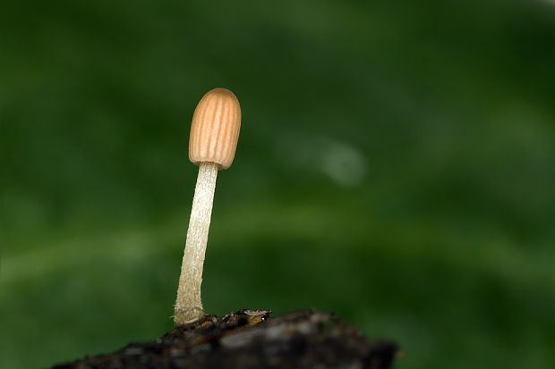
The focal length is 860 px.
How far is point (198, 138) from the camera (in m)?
0.079
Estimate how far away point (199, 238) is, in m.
0.080
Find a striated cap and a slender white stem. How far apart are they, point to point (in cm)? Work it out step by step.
Striated cap: pixel (215, 129), depth ≈ 7.8 cm
Slender white stem: pixel (195, 247), depth ≈ 8.0 cm
Gap in the image plane ≈ 1.1 cm
Depth gap = 8.0 - 7.8 = 0.2 cm
Distance = sqrt(gap in the image plane^2 + depth gap^2) = sqrt(1.1^2 + 0.2^2) = 1.1 cm
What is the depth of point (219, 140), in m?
0.078
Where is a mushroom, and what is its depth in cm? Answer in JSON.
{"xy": [208, 160], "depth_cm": 7.9}
